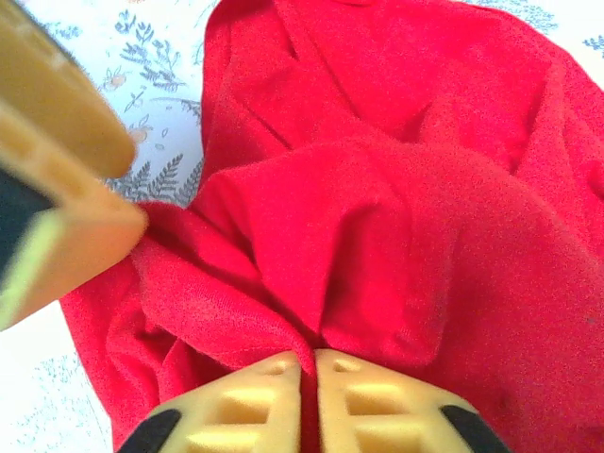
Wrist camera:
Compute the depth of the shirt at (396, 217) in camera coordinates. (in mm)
About 98 millimeters from the camera.
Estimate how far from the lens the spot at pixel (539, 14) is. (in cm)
30.1 centimeters or so.
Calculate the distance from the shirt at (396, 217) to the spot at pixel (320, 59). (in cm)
roughly 19.4 centimeters
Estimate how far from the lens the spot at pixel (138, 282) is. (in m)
Looks like 0.139 meters.
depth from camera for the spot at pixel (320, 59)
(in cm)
That's 25.5 centimeters.
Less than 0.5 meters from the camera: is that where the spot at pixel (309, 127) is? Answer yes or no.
yes
